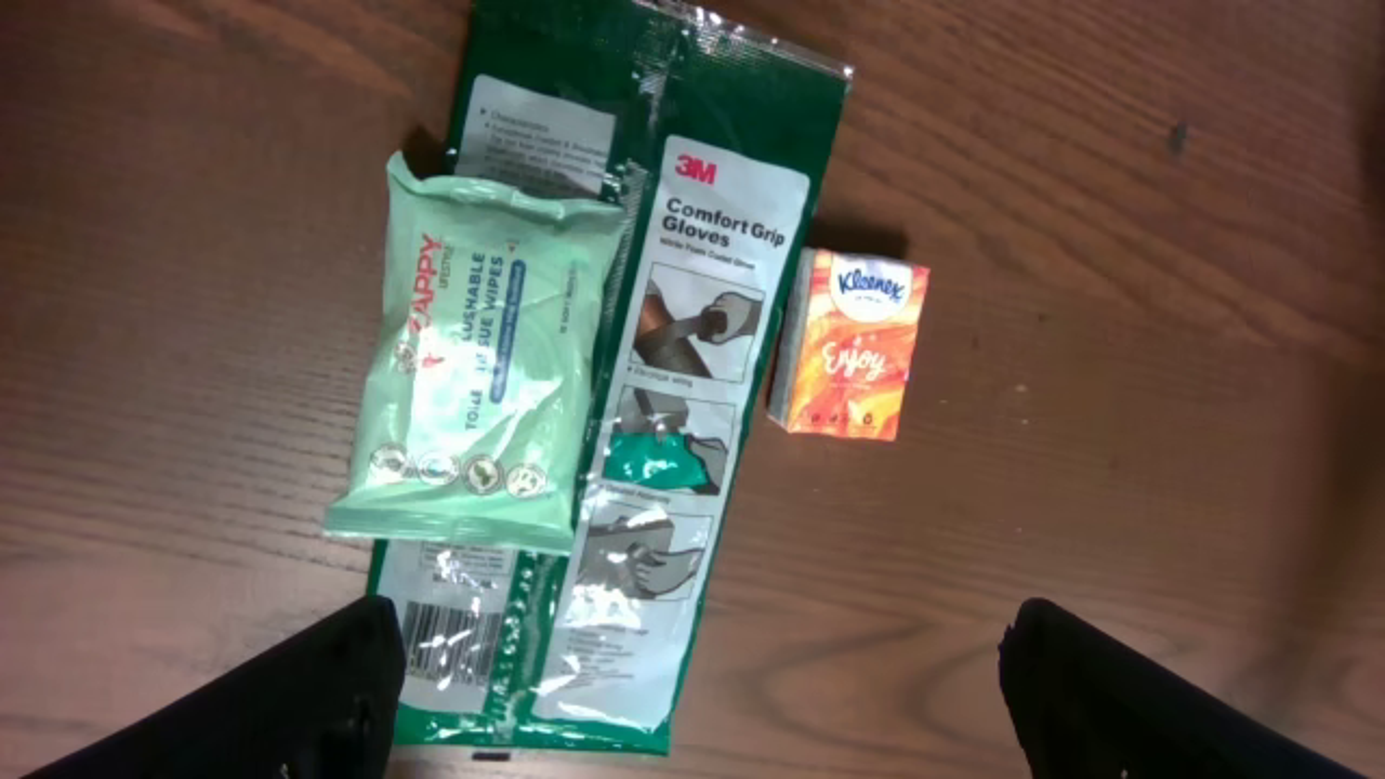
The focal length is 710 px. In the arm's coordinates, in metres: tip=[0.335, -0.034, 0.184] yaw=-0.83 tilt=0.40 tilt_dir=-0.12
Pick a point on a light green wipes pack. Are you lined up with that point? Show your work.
Light green wipes pack: pixel (498, 256)
Spot straight below the gripper: (557, 399)
Gap right in the picture ≈ -0.018 m
Gap up in the picture ≈ 0.049 m
Picture right, in the arm's axes = (cos(yaw), sin(yaw)) = (cos(-0.83), sin(-0.83)) = (0.675, -0.738)
Picture up, in the arm's axes = (-sin(yaw), cos(yaw)) = (0.738, 0.675)
Move = gap right × picture right + gap up × picture up = -0.018 × (0.675, -0.738) + 0.049 × (0.738, 0.675) = (0.024, 0.046) m
Goal = tip + move = (0.335, -0.034) + (0.024, 0.046) = (0.359, 0.012) m
Length of the move = √(0.024² + 0.046²) = 0.052 m
Lined up (within 0.02 m)? 0.052 ≥ 0.02, so no
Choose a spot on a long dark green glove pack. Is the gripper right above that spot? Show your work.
Long dark green glove pack: pixel (637, 107)
Spot straight below the gripper: (557, 399)
Gap right in the picture ≈ 0.033 m
Gap up in the picture ≈ 0.101 m
Picture right, in the arm's axes = (cos(yaw), sin(yaw)) = (cos(-0.83), sin(-0.83)) = (0.675, -0.738)
Picture up, in the arm's axes = (-sin(yaw), cos(yaw)) = (0.738, 0.675)
Move = gap right × picture right + gap up × picture up = 0.033 × (0.675, -0.738) + 0.101 × (0.738, 0.675) = (0.097, 0.044) m
Goal = tip + move = (0.335, -0.034) + (0.097, 0.044) = (0.432, 0.010) m
Length of the move = √(0.097² + 0.044²) = 0.107 m
Lined up (within 0.02 m)? 0.107 ≥ 0.02, so no
